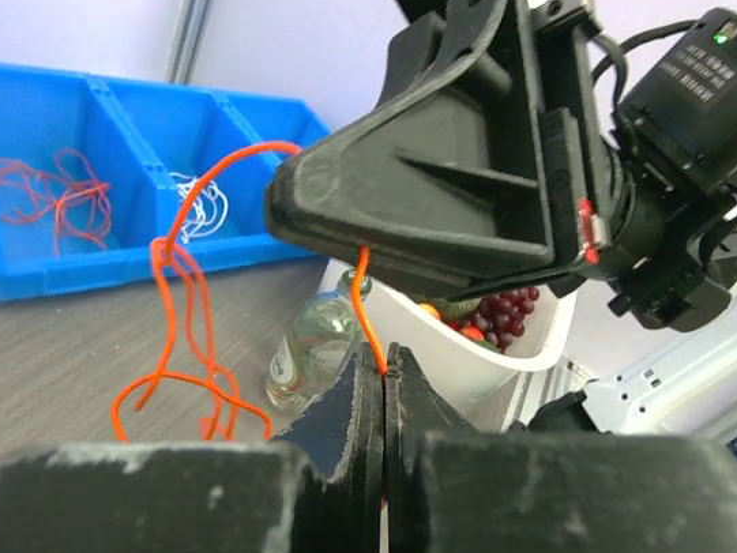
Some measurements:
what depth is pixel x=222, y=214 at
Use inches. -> 27.6 in
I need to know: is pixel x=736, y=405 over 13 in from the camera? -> Yes
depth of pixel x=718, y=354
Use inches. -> 17.1 in
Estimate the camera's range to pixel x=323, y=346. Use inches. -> 18.5 in
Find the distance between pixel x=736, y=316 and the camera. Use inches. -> 17.0 in
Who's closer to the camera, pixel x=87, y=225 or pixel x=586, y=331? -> Pixel x=87, y=225
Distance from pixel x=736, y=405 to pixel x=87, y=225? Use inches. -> 34.4 in
